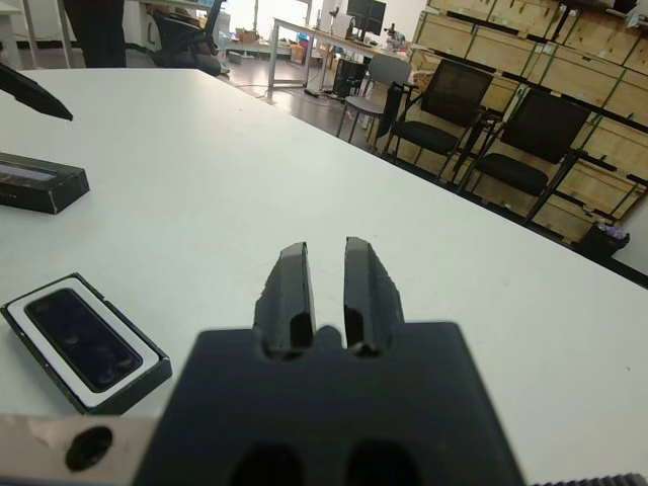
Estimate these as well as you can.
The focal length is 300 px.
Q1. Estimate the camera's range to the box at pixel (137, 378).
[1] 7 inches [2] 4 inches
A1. [1] 7 inches

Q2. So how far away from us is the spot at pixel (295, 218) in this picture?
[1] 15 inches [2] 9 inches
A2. [1] 15 inches

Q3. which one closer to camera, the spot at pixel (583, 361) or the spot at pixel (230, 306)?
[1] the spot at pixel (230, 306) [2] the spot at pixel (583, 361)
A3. [1] the spot at pixel (230, 306)

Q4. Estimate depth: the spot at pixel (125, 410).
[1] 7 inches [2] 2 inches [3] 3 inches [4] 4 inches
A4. [1] 7 inches

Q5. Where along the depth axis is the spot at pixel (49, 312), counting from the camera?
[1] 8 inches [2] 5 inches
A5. [1] 8 inches

